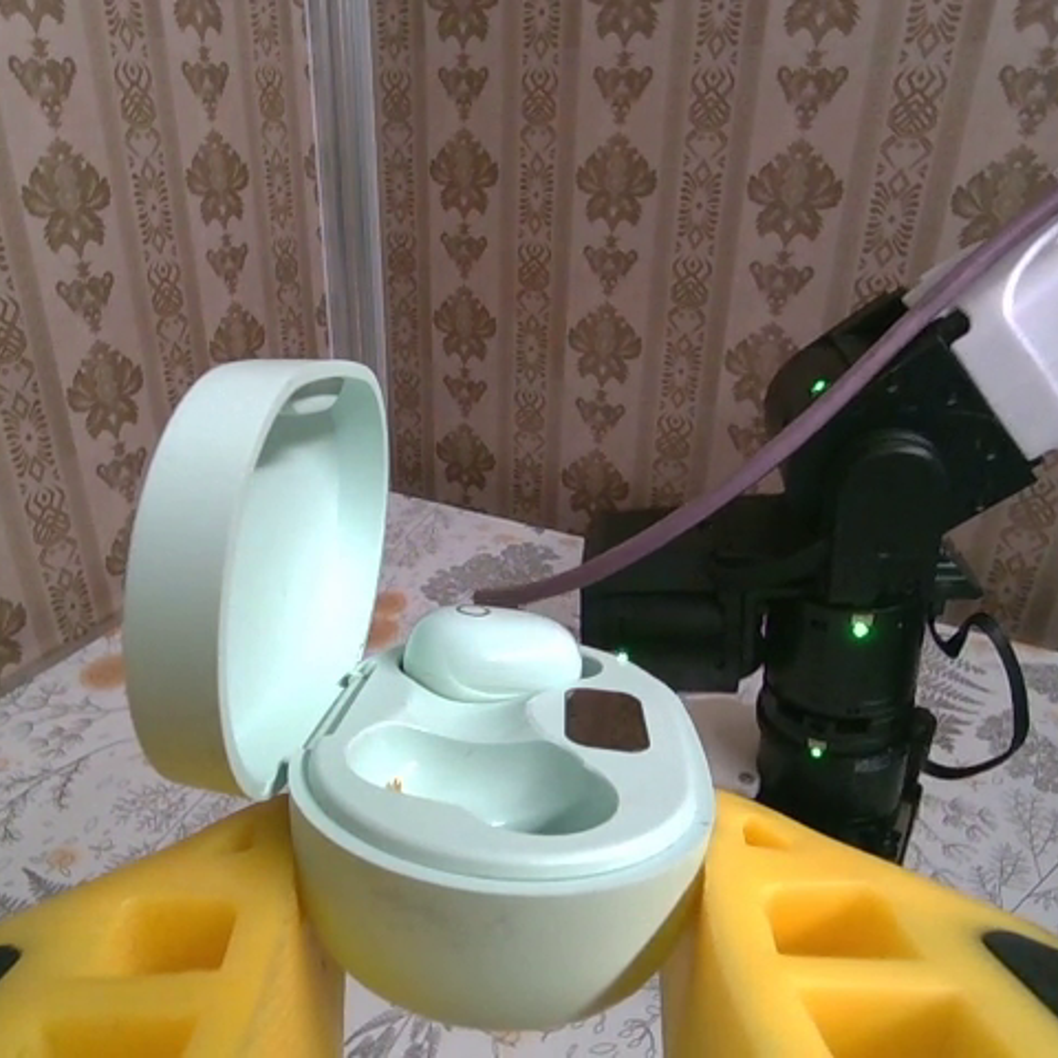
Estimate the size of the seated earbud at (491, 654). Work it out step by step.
Actual span ≈ 2.0 cm
Opposite edges: (404, 654), (580, 654)
Span in pixels = 580 - 404 = 176 px
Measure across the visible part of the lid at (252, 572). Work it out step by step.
Actual span ≈ 4.2 cm
Opposite edges: (223, 791), (281, 362)
Span in pixels = √((281 - 223)² + (791 - 362)²) = 433 px
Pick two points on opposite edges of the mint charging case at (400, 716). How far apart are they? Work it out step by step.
Actual span ≈ 6.3 cm
Opposite edges: (155, 458), (649, 977)
Span in pixels = √((649 - 155)² + (977 - 458)²) = 717 px
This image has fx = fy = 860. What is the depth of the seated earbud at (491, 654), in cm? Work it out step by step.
Distance from the camera = focal length × actual span / span in pixels = 860 × 2.0 / 176 = 9.8 cm
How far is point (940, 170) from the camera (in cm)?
58.7
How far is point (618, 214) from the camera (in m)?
0.70
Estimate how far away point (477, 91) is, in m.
0.72
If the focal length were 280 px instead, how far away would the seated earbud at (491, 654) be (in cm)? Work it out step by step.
Distance from the camera = focal length × actual span / span in pixels = 280 × 2.0 / 176 = 3.2 cm
